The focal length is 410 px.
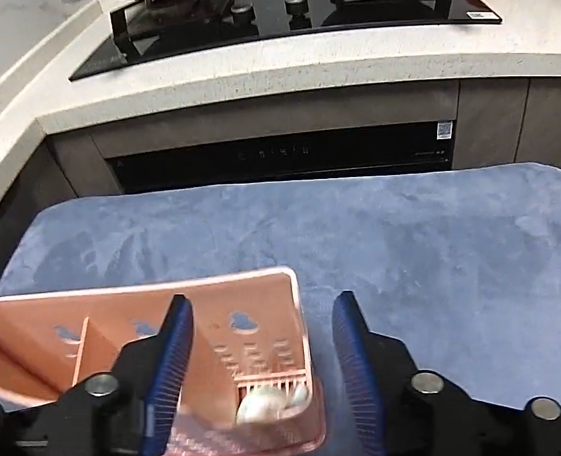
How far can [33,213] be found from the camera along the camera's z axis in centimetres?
58.8

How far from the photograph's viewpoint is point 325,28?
22.53 inches

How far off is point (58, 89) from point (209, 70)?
318 mm

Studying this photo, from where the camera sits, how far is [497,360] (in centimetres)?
27.3

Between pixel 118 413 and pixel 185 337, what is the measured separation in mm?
39

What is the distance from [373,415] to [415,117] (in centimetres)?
56.8

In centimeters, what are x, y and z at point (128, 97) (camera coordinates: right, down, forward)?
(-22.5, -19.3, 55.7)

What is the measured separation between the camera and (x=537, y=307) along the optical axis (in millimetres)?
291

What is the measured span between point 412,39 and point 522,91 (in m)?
0.191

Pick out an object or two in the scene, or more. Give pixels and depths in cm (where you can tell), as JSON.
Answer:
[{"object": "blue towel", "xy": [459, 264], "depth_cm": 33.6}, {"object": "pink caddy", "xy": [210, 378]}]

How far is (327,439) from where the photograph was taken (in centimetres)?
26.3

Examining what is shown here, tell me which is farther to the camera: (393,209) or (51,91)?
(51,91)

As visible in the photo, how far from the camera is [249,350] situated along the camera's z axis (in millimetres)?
247

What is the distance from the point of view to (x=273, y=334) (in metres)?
0.230

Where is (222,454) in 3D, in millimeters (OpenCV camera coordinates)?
(-37, 153, 245)

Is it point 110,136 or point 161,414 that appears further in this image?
point 110,136

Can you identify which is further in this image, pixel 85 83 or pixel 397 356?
pixel 85 83

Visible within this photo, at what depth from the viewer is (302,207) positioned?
0.414 m
